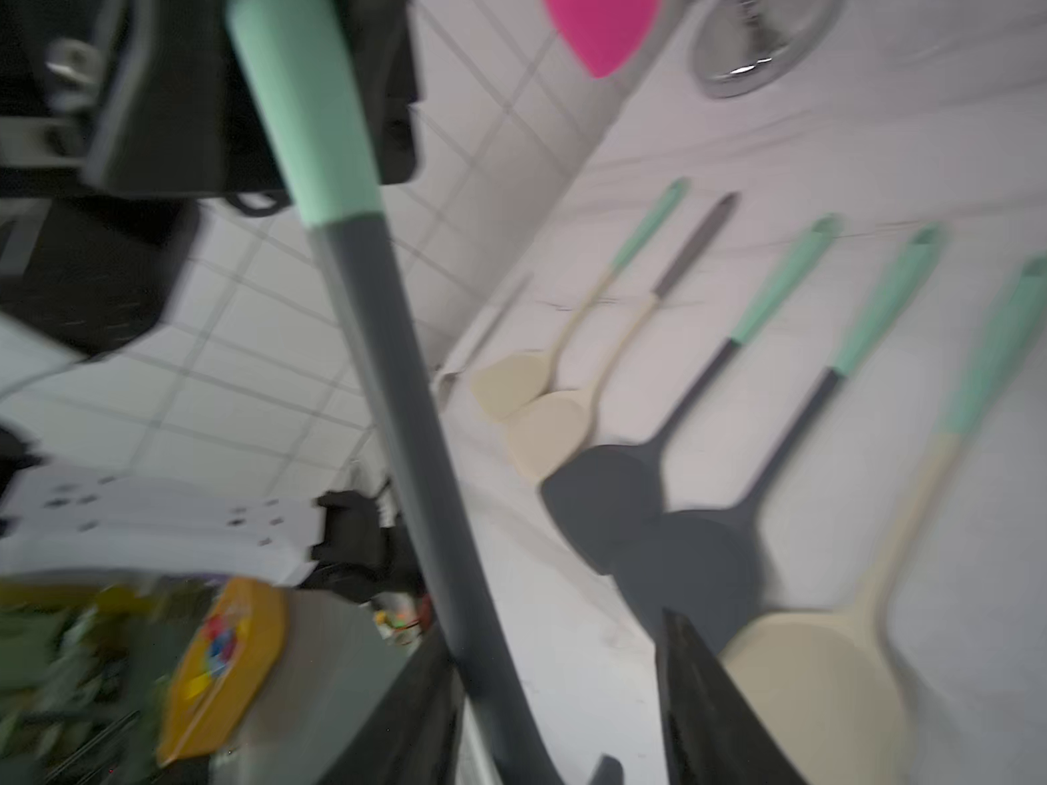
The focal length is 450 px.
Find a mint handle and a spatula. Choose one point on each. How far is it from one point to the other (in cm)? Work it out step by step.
Mint handle: pixel (677, 190), depth ≈ 47.0 cm
Spatula: pixel (601, 495), depth ≈ 38.1 cm
Gap across the image ≈ 29.3 cm
Depth gap = 47.0 − 38.1 = 8.9 cm
Straight-line distance = √(gap across the image² + depth gap²) = √(29.3² + 8.9²) = 30.6 cm
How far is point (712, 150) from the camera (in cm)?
46.4
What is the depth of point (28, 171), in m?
0.085
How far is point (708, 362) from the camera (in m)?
0.383
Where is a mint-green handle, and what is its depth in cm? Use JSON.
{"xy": [907, 273], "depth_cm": 30.2}
